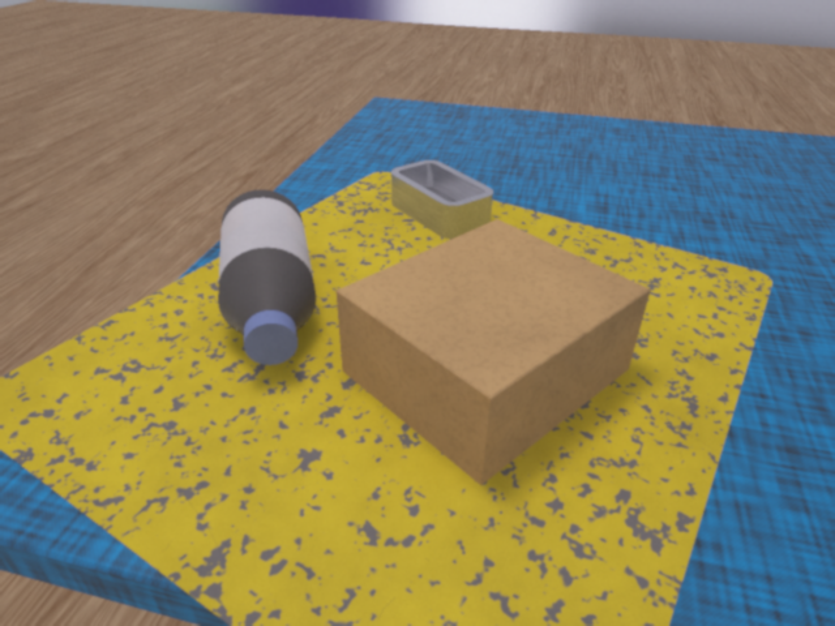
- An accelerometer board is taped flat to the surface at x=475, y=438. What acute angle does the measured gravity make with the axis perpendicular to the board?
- 90 degrees
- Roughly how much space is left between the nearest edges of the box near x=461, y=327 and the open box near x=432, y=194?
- 8.5 cm
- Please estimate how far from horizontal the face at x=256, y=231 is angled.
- 4 degrees
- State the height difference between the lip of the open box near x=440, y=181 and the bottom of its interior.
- 2.4 cm
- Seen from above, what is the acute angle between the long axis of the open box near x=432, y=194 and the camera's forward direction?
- 36 degrees
